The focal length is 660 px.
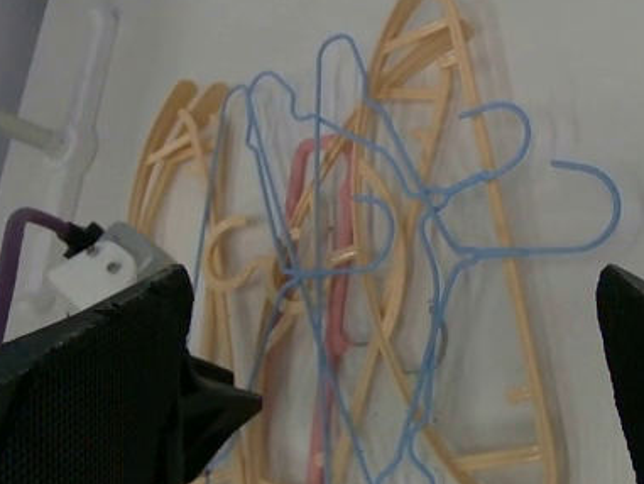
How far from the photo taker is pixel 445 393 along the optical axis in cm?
44.0

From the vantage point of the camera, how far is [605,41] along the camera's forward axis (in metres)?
0.427

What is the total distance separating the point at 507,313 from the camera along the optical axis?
1.397 ft

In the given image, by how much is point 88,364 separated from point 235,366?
462mm

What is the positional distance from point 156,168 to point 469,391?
1.284 ft

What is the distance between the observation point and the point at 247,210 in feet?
1.969

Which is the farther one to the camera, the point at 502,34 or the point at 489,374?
the point at 502,34

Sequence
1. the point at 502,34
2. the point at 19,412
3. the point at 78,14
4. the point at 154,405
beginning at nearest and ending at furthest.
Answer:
1. the point at 19,412
2. the point at 154,405
3. the point at 502,34
4. the point at 78,14

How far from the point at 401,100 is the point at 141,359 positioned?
0.426 meters

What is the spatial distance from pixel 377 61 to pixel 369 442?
0.280 m

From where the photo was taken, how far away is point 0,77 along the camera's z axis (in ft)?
3.201

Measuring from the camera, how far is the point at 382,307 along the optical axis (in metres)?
0.473

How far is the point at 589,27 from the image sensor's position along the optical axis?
1.435 feet

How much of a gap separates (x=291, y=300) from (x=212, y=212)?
0.139 meters

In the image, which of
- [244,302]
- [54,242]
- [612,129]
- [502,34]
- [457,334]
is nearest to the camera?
[612,129]

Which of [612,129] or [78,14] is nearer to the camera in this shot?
[612,129]

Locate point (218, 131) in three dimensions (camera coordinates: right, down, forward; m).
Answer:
(-0.097, -0.107, 0.644)

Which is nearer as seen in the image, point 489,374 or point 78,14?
point 489,374

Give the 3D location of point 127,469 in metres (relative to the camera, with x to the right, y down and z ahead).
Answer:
(-0.033, 0.039, 0.123)

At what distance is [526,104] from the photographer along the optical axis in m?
0.454

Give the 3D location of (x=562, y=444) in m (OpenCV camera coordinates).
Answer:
(0.141, 0.119, 0.385)

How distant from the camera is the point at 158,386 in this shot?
5.33 inches

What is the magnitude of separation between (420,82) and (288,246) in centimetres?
16.8
